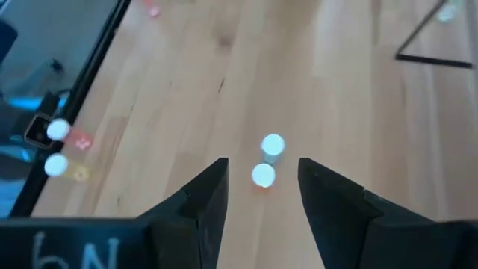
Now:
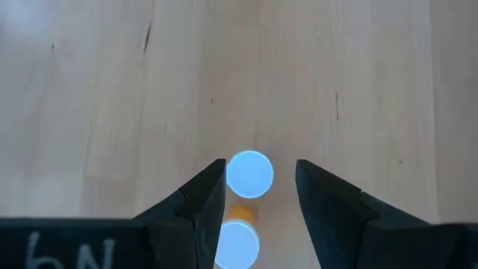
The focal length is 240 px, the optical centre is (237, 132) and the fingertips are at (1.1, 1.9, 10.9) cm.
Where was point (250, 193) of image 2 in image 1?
[272, 152]
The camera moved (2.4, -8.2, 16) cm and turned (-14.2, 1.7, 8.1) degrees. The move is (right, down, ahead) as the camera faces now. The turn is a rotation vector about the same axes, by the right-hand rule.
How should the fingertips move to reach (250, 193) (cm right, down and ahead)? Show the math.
Match in image 1: (272, 152)
Lens distortion: small
Corrected for the turn = (272, 152) rotated by (14.2, -1.7, -8.1) degrees = (263, 88)
Parallax in y = 88 - 193 = -105 px
Pixels from centre = 88 - 132 = -44 px
Depth = (focal length × move down - pixels from centre × move ahead) / parallax = (240 × (-8.2) - (-44) × 16) / (-105) = (-1968 - (-704)) / (-105) = -1264 / (-105) = 12.0 cm
Right of the camera = (x - centre x) × depth / focal length = (250 - 237) × 12.0 / 240 = 0.7 cm
Down from the camera = (y - centre y) × depth / focal length = (193 - 132) × 12.0 / 240 = 3.0 cm
Offset = (right, down, depth) - fingertips = (0.7, 3.0, 12.0) - (1.1, 1.9, 10.9) = (-0.4, 1.1, 1.1) cm
Would the fingertips close on that exact spot? maybe
